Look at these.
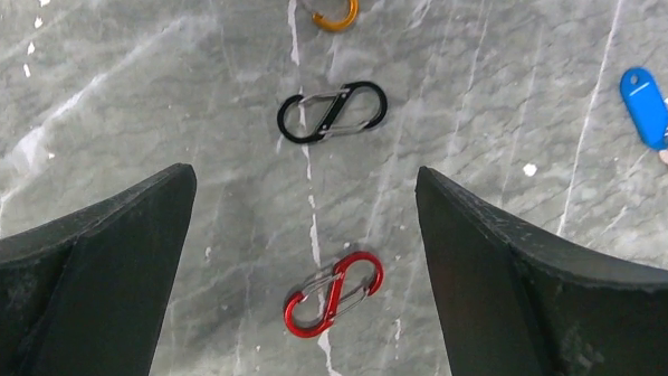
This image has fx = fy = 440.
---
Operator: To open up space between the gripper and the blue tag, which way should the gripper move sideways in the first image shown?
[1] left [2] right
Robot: 1
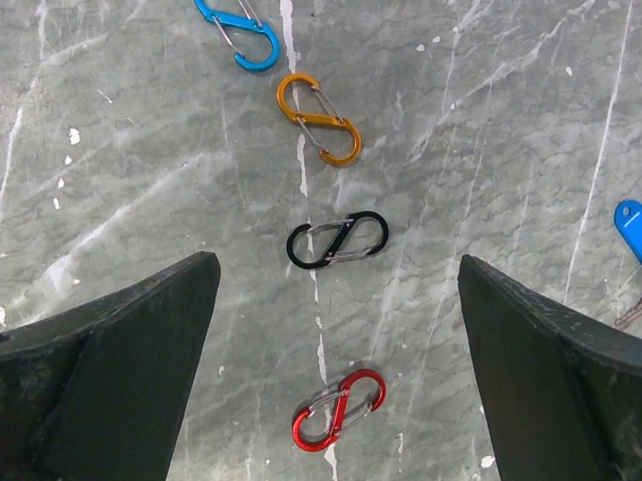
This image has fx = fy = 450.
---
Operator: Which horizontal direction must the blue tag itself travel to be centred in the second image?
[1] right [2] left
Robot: 2
